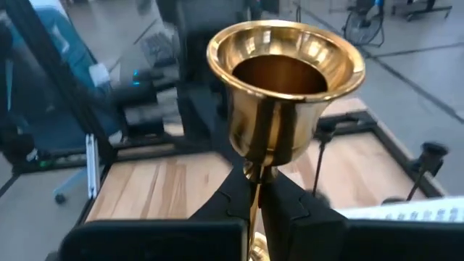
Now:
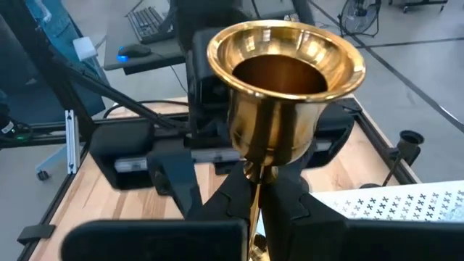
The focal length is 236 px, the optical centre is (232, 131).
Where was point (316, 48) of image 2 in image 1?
moved
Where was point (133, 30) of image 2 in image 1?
[144, 55]
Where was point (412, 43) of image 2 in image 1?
[420, 50]
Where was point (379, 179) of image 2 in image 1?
[403, 192]
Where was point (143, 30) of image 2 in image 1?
[155, 54]
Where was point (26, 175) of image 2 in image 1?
[44, 199]
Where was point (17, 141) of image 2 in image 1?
[40, 167]
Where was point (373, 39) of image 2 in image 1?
[380, 49]
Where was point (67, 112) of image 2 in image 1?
[88, 136]
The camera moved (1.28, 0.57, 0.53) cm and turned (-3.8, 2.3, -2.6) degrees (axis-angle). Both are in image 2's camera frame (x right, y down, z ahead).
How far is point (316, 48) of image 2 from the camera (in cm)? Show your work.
Match in image 1: it moved, so can't triangulate
Depth ≈ 8.3 cm
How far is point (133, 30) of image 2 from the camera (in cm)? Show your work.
Match in image 1: (144, 55)
Lens distortion: small
With the camera's turn undone = (144, 55) rotated by (3.8, -2.3, 2.6) degrees = (135, 32)
Parallax in x = 135 − 133 = 2 px, too small to triangulate
Depth ≈ 105.5 cm
